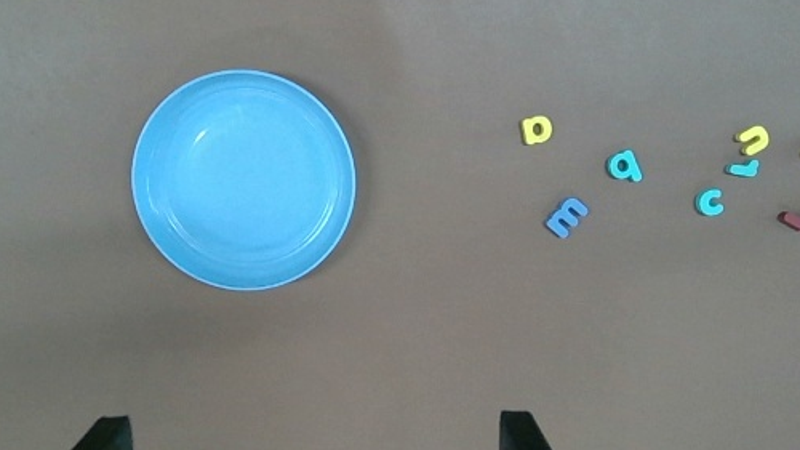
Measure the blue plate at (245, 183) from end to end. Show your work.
Physical size ≈ 19.6 cm
Endpoints: (133, 180), (354, 180)
Size in pixels = 354 − 133 = 221 px
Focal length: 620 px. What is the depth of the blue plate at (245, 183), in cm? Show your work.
Distance from the camera = focal length × physical size ÷ size in pixels = 620 × 19.6 ÷ 221 = 55.0 cm
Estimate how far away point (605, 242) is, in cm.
58.7
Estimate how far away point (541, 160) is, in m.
0.574
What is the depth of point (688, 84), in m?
0.564
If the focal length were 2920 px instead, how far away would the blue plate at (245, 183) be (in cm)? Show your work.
Distance from the camera = focal length × physical size ÷ size in pixels = 2920 × 19.6 ÷ 221 = 259.0 cm
